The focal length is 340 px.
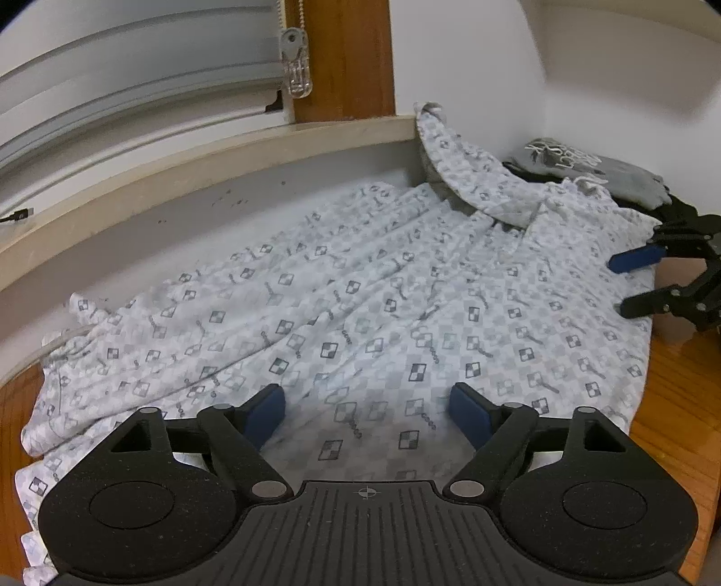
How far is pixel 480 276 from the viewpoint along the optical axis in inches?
9.74

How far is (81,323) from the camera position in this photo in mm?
199

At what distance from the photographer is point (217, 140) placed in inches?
12.85

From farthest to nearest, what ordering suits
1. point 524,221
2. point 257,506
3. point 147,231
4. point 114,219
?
1. point 524,221
2. point 147,231
3. point 114,219
4. point 257,506

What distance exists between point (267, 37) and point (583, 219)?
43.5 cm

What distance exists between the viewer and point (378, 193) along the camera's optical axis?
1.250 ft

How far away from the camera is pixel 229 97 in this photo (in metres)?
0.319

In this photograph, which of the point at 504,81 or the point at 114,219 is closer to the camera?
the point at 114,219

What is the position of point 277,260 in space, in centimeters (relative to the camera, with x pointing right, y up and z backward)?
(-7.8, 4.0, -27.9)

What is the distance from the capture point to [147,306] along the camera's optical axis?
214mm

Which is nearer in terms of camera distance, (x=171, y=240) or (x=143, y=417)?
(x=143, y=417)

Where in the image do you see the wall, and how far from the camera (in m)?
(481,83), 0.464 m

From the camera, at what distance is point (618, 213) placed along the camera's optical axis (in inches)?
13.72

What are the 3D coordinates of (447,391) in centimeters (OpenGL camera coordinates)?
(4.0, -4.3, -16.6)

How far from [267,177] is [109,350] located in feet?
0.717

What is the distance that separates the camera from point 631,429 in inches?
5.27

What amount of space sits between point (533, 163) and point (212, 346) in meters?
0.627

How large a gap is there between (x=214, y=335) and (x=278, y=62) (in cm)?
33.3
